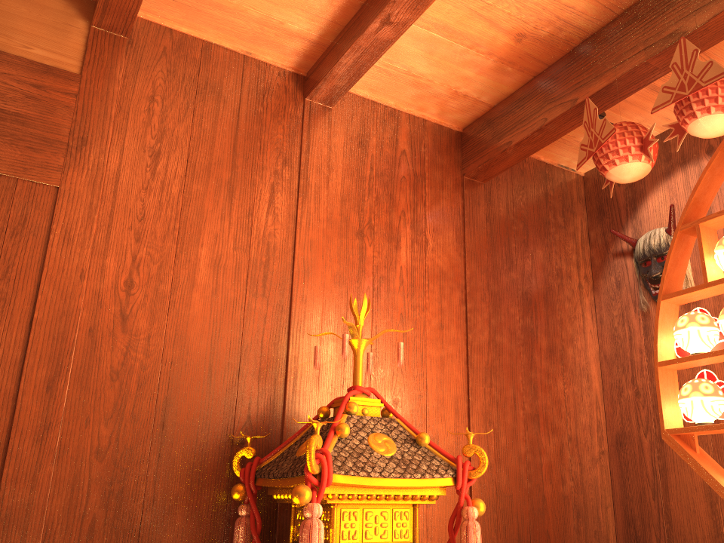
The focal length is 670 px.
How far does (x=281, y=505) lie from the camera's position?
87.9 inches

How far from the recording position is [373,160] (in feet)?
9.31

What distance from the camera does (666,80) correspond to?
2.71m

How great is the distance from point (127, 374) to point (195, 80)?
1.11 m

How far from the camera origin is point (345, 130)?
111 inches

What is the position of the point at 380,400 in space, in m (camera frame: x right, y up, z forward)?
(0.06, -0.41, 2.11)

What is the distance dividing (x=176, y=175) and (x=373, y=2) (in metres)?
0.91

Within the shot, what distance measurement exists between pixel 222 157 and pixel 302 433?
1052 mm

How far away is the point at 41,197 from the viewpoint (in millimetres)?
2148

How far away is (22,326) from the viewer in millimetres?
2022

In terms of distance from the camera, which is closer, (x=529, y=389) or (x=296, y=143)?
(x=296, y=143)

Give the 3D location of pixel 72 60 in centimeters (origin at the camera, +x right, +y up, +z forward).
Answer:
(-97, 71, 232)

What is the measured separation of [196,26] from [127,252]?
3.02 feet

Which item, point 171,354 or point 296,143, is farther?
point 296,143

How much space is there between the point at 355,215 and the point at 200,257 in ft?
2.20

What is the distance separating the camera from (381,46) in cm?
240

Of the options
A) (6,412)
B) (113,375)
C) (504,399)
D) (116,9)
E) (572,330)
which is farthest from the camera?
(572,330)

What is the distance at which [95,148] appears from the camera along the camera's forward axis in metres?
2.26

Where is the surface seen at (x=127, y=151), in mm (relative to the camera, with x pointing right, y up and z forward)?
(-794, 409, 2324)

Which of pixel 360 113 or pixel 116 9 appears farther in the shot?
pixel 360 113

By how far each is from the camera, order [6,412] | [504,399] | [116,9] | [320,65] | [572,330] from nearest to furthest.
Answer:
[6,412] < [116,9] < [320,65] < [504,399] < [572,330]

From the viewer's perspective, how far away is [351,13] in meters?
2.43

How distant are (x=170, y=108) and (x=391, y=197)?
3.08 feet
